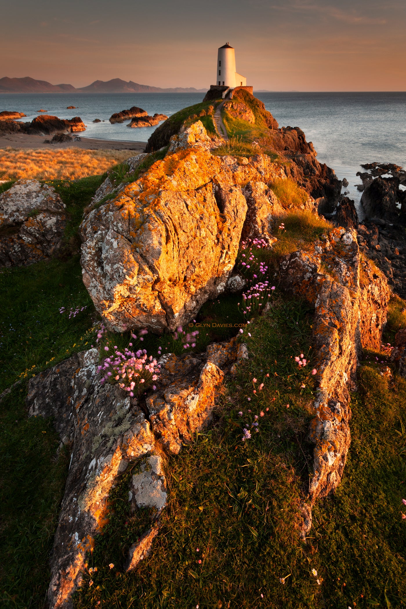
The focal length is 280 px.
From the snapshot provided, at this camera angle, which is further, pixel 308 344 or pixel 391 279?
pixel 391 279

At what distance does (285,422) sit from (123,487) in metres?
2.73

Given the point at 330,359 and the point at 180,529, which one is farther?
the point at 330,359

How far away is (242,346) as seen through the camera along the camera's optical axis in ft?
18.8

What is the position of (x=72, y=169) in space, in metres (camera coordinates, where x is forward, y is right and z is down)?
(27.69, -13.08, -13.49)

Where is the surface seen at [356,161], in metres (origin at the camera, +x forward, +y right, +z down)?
(47.97, 26.64, -24.73)

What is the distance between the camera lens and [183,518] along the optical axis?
3.93 meters

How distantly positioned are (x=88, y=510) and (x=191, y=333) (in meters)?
3.61

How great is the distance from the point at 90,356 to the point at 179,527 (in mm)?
3781

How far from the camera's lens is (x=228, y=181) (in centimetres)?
816

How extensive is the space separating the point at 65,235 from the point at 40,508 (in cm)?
996

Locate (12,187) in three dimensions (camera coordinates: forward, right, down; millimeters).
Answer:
(12219, -8415, -5185)

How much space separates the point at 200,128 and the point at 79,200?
642cm

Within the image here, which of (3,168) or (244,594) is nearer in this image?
(244,594)

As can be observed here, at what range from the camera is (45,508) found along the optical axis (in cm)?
470

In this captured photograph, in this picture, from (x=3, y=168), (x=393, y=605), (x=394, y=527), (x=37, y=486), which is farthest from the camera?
(x=3, y=168)

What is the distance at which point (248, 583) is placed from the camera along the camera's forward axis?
3.58 m

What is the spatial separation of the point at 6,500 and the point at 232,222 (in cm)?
749

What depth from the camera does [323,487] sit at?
14.3ft

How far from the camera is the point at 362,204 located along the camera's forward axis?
3133 centimetres

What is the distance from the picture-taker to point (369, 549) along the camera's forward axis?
392 centimetres

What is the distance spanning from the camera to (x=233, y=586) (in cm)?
356

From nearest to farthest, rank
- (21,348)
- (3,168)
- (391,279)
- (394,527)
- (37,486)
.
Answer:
(394,527)
(37,486)
(21,348)
(391,279)
(3,168)
